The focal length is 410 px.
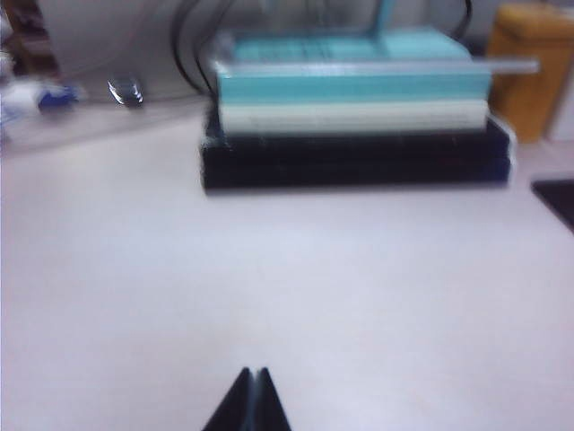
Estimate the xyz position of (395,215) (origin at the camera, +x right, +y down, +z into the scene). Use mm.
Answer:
(91, 1, 356)

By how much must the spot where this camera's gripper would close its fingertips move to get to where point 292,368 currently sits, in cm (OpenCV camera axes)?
(0.9, 5.0, 13.6)

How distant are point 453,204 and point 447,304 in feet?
0.42

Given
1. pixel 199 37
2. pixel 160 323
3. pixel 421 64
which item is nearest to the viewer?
pixel 160 323

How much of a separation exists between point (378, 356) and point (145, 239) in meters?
0.20

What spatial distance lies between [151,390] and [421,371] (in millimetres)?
150

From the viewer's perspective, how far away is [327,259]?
30.9 centimetres

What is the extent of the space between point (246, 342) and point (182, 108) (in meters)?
0.40

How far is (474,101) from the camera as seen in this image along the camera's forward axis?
384 mm

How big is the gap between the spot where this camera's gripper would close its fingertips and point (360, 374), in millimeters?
151

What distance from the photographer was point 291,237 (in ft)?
1.08

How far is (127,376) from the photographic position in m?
0.23

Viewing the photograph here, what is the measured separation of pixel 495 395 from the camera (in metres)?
0.22

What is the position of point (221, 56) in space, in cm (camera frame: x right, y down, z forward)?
(-6.9, -15.5, 40.1)

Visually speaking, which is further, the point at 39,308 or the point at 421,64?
the point at 421,64

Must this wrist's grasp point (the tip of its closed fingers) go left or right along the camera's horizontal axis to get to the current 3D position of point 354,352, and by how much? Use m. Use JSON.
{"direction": "right", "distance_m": 0.046}

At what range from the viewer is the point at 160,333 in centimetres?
25.2

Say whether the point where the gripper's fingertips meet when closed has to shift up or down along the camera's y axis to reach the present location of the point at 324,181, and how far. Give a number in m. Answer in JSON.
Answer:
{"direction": "up", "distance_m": 0.068}

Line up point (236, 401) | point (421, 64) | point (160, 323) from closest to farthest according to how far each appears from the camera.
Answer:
point (236, 401), point (160, 323), point (421, 64)

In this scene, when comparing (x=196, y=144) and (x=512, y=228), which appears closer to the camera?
(x=512, y=228)

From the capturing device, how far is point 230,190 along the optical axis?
1.251 ft

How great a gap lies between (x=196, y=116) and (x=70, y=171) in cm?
18.0

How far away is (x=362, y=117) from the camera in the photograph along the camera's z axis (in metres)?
0.38

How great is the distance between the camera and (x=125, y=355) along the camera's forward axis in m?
0.24

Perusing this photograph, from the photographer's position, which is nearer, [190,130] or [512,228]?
[512,228]

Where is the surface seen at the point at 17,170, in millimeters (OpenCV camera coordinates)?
(-282, -45, 421)
